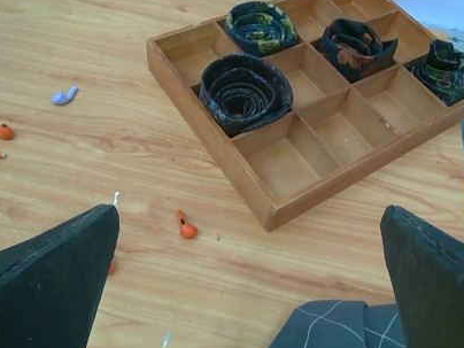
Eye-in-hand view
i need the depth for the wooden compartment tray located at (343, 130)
0.537 m.
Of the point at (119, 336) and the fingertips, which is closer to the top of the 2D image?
The fingertips.
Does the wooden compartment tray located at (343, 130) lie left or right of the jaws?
Right.
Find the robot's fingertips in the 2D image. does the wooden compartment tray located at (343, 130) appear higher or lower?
Higher.
